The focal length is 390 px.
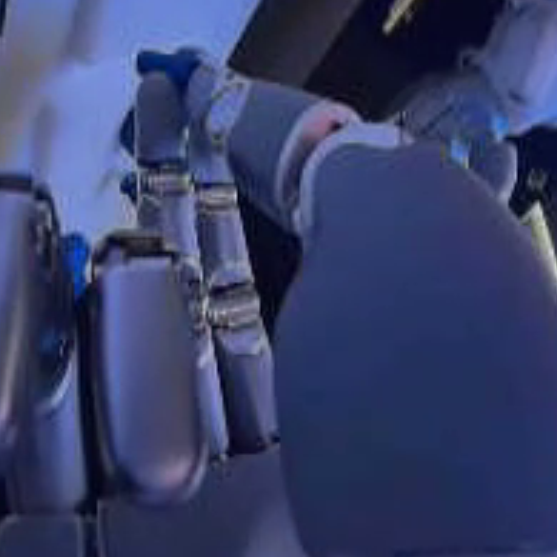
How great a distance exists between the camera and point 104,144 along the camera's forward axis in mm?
185

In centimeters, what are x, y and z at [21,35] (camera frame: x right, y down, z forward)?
(-8.1, -5.8, 9.4)

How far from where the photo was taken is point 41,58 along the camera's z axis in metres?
0.11

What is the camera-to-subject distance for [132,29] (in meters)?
0.14

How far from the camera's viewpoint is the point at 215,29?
8.10 inches

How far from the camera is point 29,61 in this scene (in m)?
0.10

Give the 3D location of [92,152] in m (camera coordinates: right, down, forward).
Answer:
(-0.097, -0.050, 0.181)

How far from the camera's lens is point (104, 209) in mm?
249

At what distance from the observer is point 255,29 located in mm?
269

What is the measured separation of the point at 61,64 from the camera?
0.12m

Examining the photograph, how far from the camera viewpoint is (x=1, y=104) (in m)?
0.10
